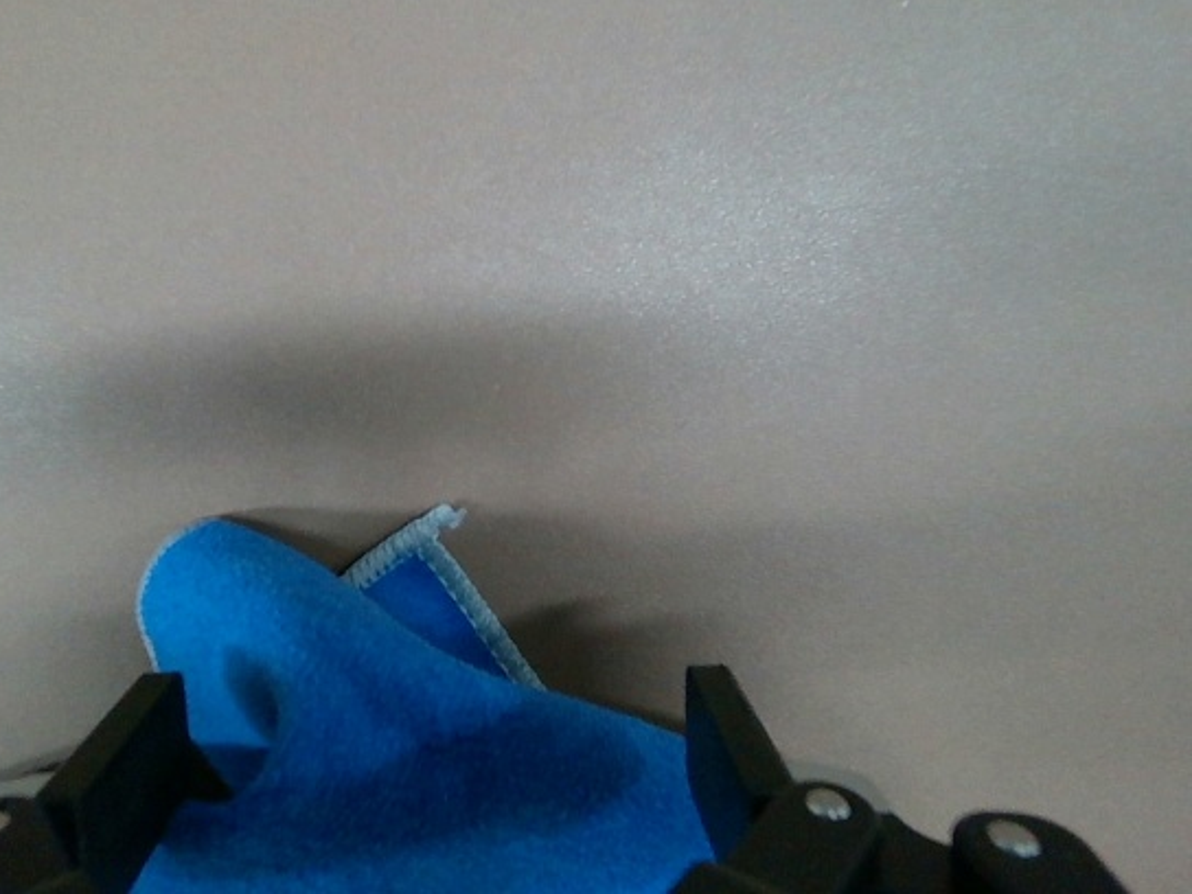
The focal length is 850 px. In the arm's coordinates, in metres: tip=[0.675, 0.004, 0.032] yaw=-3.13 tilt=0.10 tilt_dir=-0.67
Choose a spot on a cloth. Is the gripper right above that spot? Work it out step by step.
Cloth: at (406, 739)
Spot straight below the gripper: (440, 680)
Gap right in the picture ≈ -0.005 m
Gap up in the picture ≈ -0.008 m
Picture right, in the arm's axes = (cos(yaw), sin(yaw)) = (cos(-3.13), sin(-3.13)) = (-1.000, -0.012)
Picture up, in the arm's axes = (-sin(yaw), cos(yaw)) = (0.012, -1.000)
Move = gap right × picture right + gap up × picture up = -0.005 × (-1.000, -0.012) + (-0.008) × (0.012, -1.000) = (0.005, 0.008) m
Goal = tip + move = (0.675, 0.004) + (0.005, 0.008) = (0.680, 0.012) m
Length of the move = √(0.005² + 0.008²) = 0.009 m
Lined up (within 0.02 m)? 0.009 < 0.02, so yes
